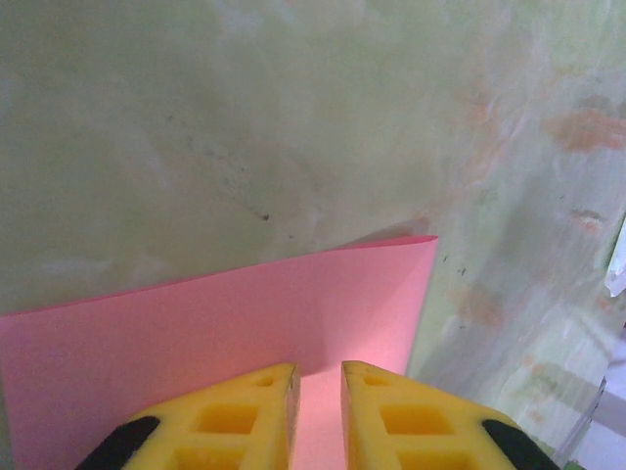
- Find the distance between the surface at (245, 187) and the sheet located at (245, 313).
- 2.6 cm
- What's the z-distance of the surface at (264, 289) from the camera?
- 7.8 cm
- distance camera the sheet located at (245, 313)
- 7.7 cm
- The surface at (540, 382) and the surface at (245, 187): which of them is farther from the lens?
- the surface at (540, 382)
- From this vantage point, how far off is the surface at (277, 221)?
- 7.6 cm
